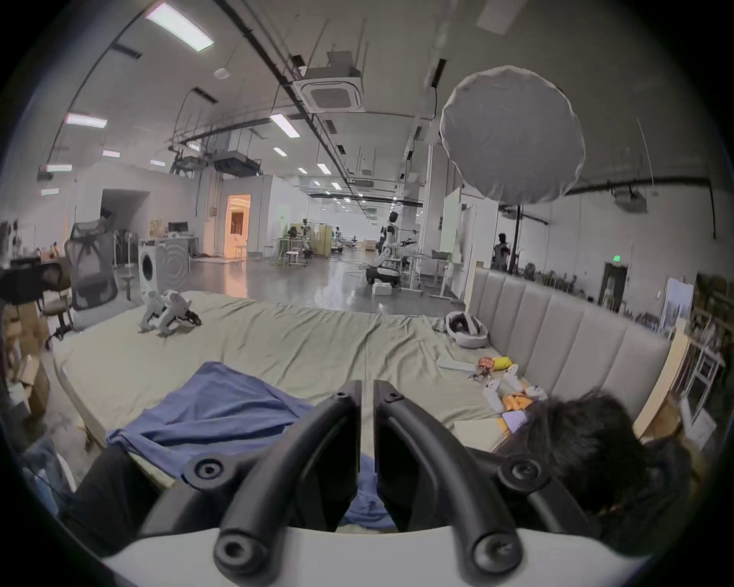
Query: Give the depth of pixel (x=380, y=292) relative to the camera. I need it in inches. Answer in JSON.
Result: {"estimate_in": 149.0}
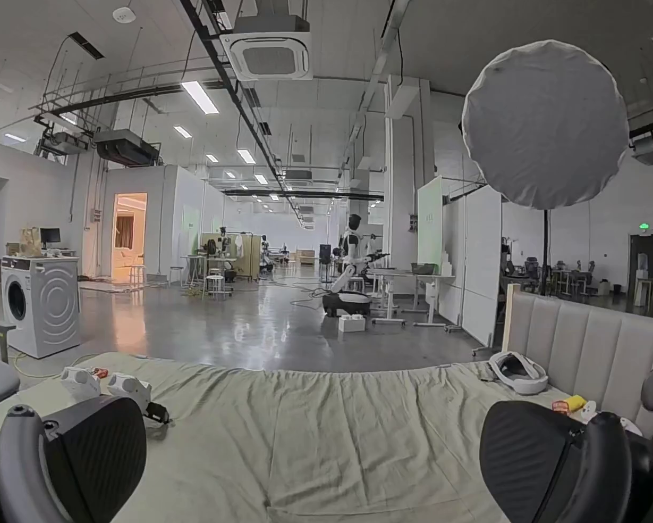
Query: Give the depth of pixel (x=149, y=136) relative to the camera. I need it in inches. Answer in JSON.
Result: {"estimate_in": 248.9}
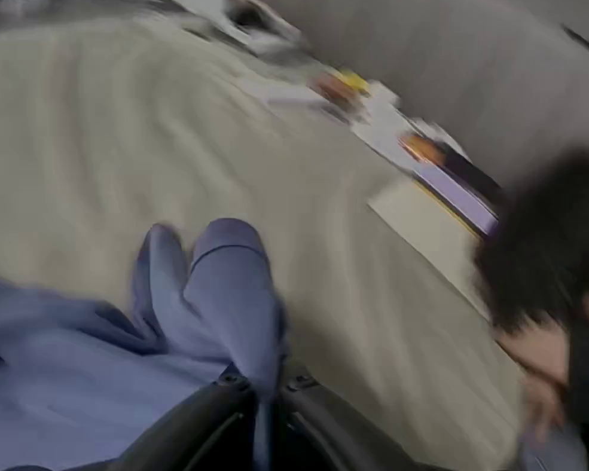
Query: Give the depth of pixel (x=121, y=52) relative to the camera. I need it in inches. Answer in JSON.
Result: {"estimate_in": 18.4}
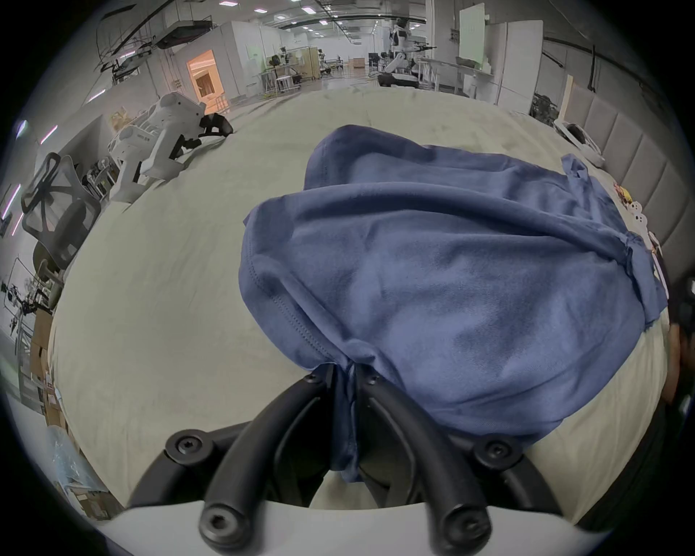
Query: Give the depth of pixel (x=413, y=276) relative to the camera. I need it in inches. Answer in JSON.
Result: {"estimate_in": 4.2}
